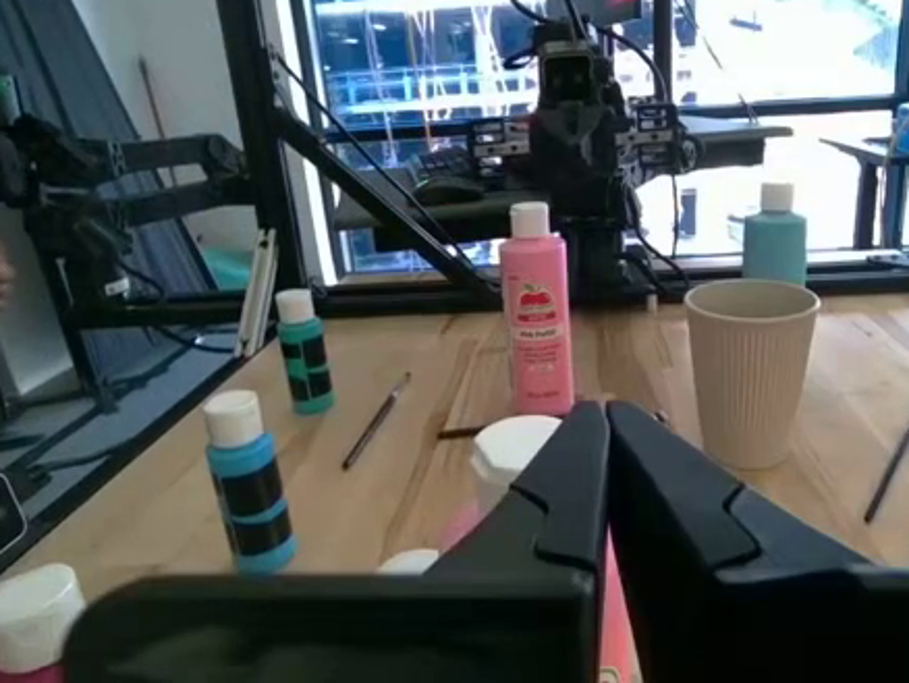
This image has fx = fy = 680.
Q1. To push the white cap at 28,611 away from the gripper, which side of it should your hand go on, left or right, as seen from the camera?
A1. Right

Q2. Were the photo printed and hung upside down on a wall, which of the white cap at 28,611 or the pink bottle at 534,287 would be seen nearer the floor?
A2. The pink bottle

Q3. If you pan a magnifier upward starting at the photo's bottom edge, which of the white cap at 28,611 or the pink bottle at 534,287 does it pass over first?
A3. The white cap

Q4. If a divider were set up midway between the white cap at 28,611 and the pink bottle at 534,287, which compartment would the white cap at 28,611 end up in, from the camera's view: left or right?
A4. Left

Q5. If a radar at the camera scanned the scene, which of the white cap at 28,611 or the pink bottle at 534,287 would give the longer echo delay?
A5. The pink bottle

